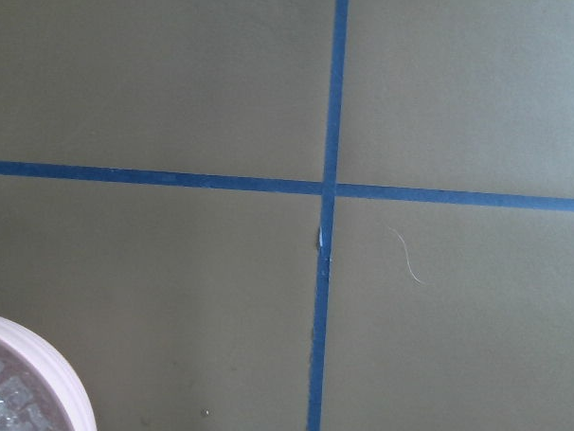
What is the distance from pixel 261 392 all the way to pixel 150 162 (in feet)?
0.625

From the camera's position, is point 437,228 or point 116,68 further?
point 437,228

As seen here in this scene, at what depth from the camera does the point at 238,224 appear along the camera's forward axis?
1.078 feet

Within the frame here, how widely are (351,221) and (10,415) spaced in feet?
0.850

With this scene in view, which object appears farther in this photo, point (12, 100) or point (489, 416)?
point (489, 416)

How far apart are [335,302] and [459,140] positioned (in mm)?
161

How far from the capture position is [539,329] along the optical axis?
352 mm

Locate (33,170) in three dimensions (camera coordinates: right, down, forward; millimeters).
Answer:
(-183, -32, 314)

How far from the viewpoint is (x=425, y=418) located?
0.341 m

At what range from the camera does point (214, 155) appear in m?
0.327

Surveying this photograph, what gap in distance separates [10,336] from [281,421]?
195 mm

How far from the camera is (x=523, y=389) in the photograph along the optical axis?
35.0 centimetres

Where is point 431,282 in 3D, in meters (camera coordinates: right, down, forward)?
(0.113, 0.052, 0.343)

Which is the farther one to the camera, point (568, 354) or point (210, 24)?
point (568, 354)

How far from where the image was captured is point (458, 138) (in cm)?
34.7

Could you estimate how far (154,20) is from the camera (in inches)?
12.76

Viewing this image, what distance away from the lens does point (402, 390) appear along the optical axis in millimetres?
340

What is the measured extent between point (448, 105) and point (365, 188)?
9.5 cm

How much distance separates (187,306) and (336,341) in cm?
11.6

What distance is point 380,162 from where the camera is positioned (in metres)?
0.340

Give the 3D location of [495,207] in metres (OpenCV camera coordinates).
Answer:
(0.166, -0.006, 0.350)
